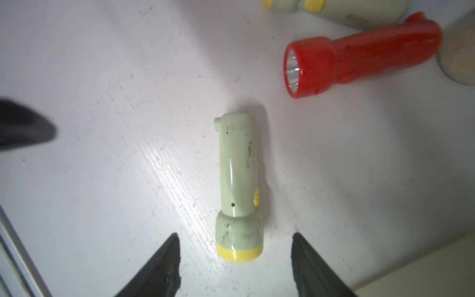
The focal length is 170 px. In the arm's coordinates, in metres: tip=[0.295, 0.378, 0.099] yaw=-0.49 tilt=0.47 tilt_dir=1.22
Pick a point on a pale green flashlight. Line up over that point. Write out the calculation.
Pale green flashlight: pixel (239, 185)
Spot straight below the gripper: (241, 207)
Gap right in the picture: about -0.002 m
Gap up in the picture: about 0.018 m
Picture right, in the arm's axes = (cos(yaw), sin(yaw)) = (cos(-0.49), sin(-0.49)) = (0.882, -0.471)
Picture up, in the arm's axes = (-sin(yaw), cos(yaw)) = (0.471, 0.882)
Move = gap right * picture right + gap up * picture up = -0.002 * (0.882, -0.471) + 0.018 * (0.471, 0.882) = (0.007, 0.017) m
Target = tip + move = (0.295, 0.378) + (0.007, 0.017) = (0.302, 0.395) m
Distance to move = sqrt(0.007^2 + 0.017^2) = 0.018 m
Lined up to begin with (within 0.02 m)? 0.018 < 0.02, so yes
